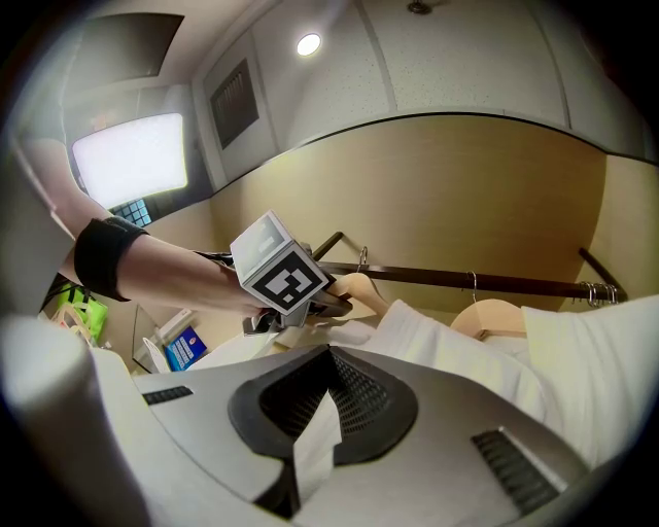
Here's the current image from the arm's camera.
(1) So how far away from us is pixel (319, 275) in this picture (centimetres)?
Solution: 15.3
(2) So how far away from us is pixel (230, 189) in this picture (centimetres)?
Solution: 65.3
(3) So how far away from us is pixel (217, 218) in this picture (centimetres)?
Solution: 85.0
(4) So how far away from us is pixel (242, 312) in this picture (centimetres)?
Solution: 17.3
